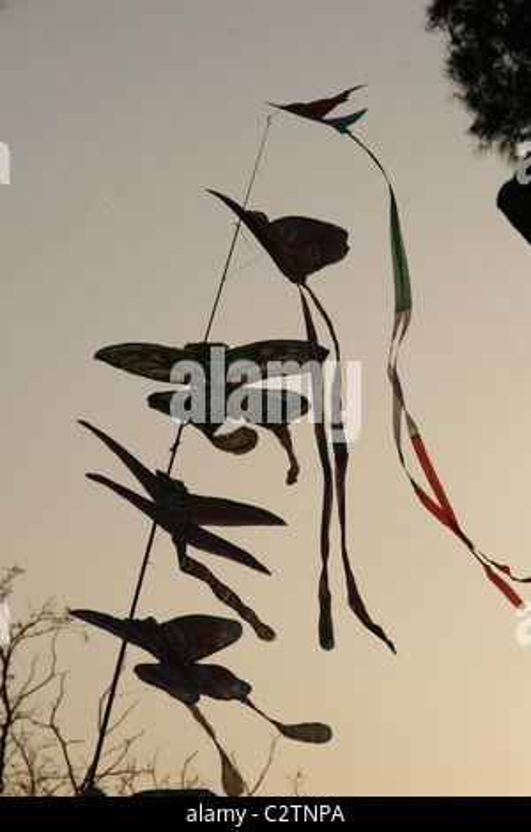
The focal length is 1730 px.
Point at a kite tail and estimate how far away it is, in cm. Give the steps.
Location: (340, 480)
Endpoints: (308, 289), (393, 650)
Size in pixels = sqrt((393 - 308)^2 + (650 - 289)^2) = 371 px
Actual size: about 82.8 cm
Distance = focal length * actual size / size in pixels = 1730 * 82.8 / 371 = 386.1 cm
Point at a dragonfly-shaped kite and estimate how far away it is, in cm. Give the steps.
Location: (195, 675)
Endpoints: (75, 609), (323, 742)
Size in pixels = sqrt((323 - 75)^2 + (742 - 609)^2) = 281 px
Actual size: about 63.0 cm
Distance = focal length * actual size / size in pixels = 1730 * 63.0 / 281 = 387.9 cm
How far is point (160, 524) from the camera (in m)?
3.878
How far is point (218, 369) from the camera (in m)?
4.222
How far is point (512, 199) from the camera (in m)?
4.473
